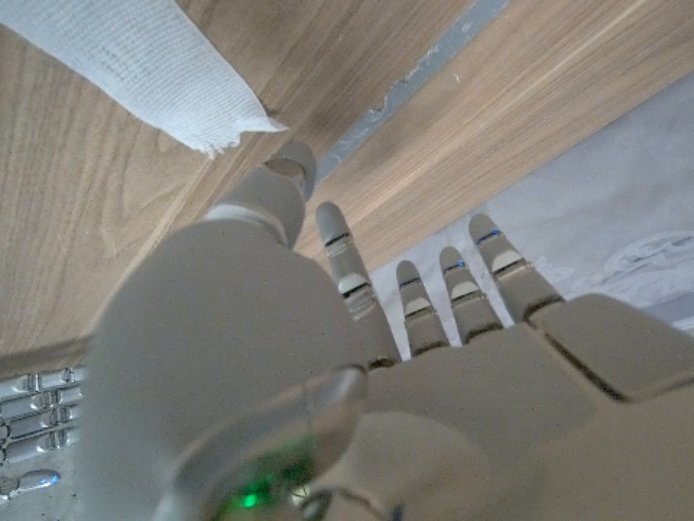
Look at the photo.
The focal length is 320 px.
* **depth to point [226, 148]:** 8.4 in
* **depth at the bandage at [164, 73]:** 6.4 in
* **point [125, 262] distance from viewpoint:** 11.7 in
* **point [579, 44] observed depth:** 8.5 in
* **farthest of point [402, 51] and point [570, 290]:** Point [570, 290]
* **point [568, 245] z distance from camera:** 13.5 in
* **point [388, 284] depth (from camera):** 20.4 in
